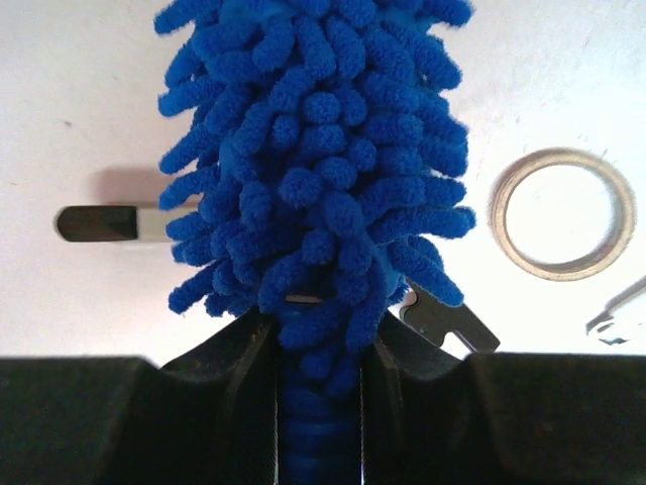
Which has the lower depth value, the spot at <144, 98> or the spot at <408, 40>? Reply in plain English. Closer: the spot at <408, 40>
Which is the closer of the two, the spot at <160, 90> or the spot at <292, 327>? Reply in plain English. The spot at <292, 327> is in front.
The spot at <261, 386> vs the spot at <32, 136>, which is nearer the lens? Reply in plain English. Should be the spot at <261, 386>.
